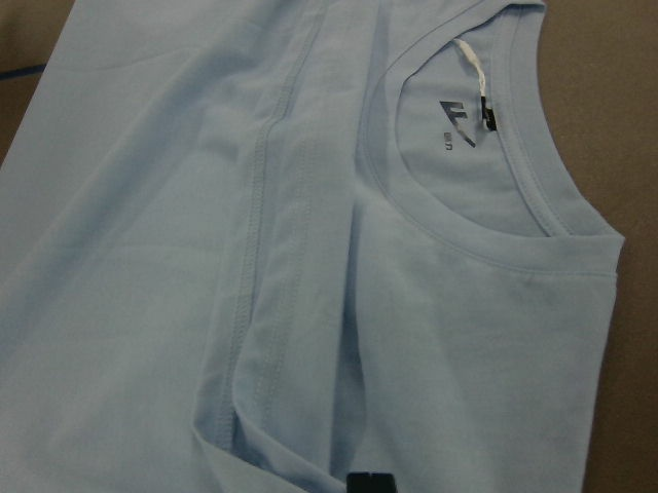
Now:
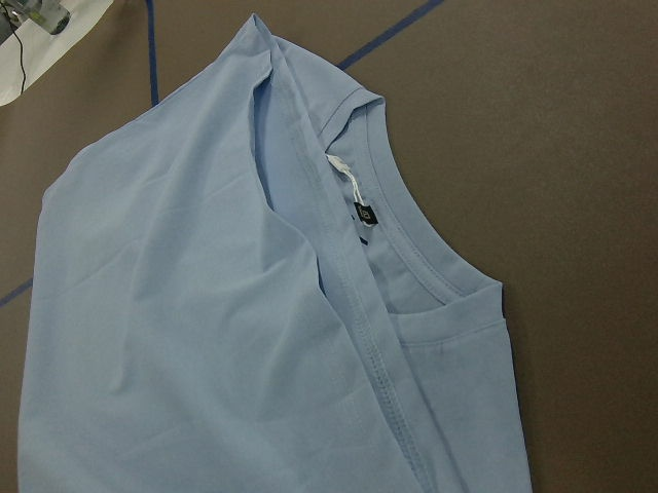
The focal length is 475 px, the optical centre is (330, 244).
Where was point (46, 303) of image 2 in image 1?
[61, 74]
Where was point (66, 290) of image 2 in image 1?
[90, 69]
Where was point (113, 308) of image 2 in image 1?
[143, 107]
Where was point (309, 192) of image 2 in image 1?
[425, 71]
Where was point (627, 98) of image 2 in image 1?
out of view
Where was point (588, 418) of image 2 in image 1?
out of view
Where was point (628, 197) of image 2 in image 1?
out of view
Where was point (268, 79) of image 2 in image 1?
out of view
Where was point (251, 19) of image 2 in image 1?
out of view
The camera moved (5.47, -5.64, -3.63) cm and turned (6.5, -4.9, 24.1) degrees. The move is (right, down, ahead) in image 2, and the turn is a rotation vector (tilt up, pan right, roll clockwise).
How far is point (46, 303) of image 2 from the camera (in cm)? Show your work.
In image 1: (61, 74)
Lens distortion: small
Corrected for the turn = (61, 74) rotated by (-6.5, 4.9, -24.1) degrees = (84, 244)
Shift in y = 244 - 303 = -59 px
Pixels from centre = 244 - 244 = 0 px
Depth = (focal length · move down - pixels from centre · move ahead) / shift = (475 · (-5.64) - 0 · (-3.63)) / (-59) = (-2679 - 0) / (-59) = -2679 / (-59) = 45.4 cm
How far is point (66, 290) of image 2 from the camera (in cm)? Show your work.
In image 1: (90, 69)
Lens distortion: small
Corrected for the turn = (90, 69) rotated by (-6.5, 4.9, -24.1) degrees = (107, 229)
Shift in y = 229 - 290 = -61 px
Pixels from centre = 229 - 244 = -15 px
Depth = (focal length · move down - pixels from centre · move ahead) / shift = (475 · (-5.64) - (-15) · (-3.63)) / (-61) = (-2679 - 54.45) / (-61) = -2733.45 / (-61) = 44.8 cm
